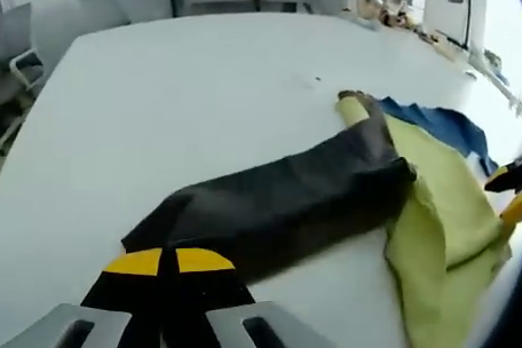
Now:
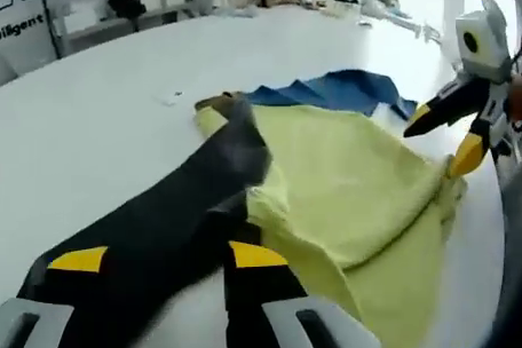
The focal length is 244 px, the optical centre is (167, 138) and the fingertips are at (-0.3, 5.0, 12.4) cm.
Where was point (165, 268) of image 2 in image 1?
[307, 228]
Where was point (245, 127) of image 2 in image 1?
[380, 126]
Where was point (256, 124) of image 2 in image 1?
[388, 127]
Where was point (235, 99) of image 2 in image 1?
[369, 99]
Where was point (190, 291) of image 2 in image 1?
[317, 257]
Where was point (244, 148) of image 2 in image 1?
[378, 143]
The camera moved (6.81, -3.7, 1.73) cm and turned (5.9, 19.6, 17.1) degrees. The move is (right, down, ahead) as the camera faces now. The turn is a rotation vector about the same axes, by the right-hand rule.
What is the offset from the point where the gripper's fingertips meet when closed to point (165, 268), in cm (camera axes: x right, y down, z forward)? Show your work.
In image 1: (307, 228)
Lens distortion: too large to triangulate
Depth by eye ≈ 15.3 cm
Right of the camera ≈ -0.2 cm
Down from the camera ≈ 9.1 cm
From the fingertips = (right, down, depth) - fingertips = (-0.2, 9.1, 15.3) - (-0.3, 5.0, 12.4) = (0.1, 4.1, 2.9) cm
Between the fingers? no
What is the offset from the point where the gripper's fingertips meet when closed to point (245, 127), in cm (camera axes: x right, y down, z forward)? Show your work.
In image 1: (380, 126)
Lens distortion: too large to triangulate
Depth by eye ≈ 25.5 cm
Right of the camera ≈ 8.4 cm
Down from the camera ≈ -1.2 cm
From the fingertips = (right, down, depth) - fingertips = (8.4, -1.2, 25.5) - (-0.3, 5.0, 12.4) = (8.7, -6.2, 13.1) cm
Between the fingers? no
